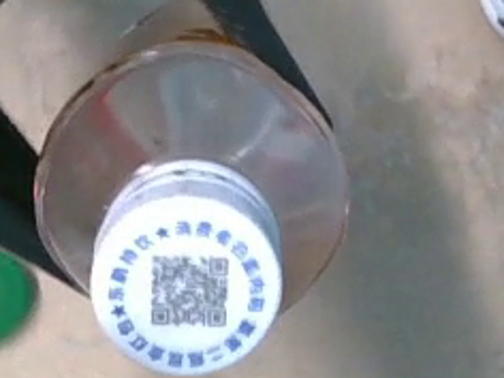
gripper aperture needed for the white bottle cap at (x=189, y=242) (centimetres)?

I'd put it at 3 cm.

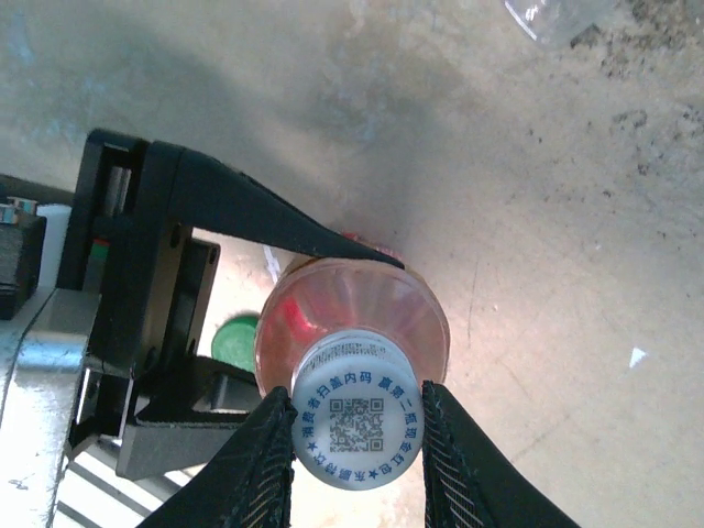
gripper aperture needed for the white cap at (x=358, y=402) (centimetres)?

I'd put it at 3 cm.

